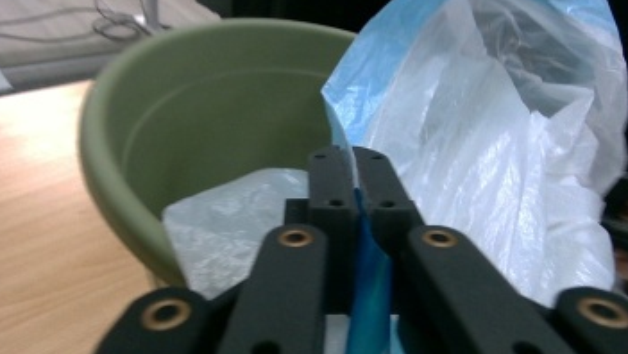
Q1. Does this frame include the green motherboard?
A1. No.

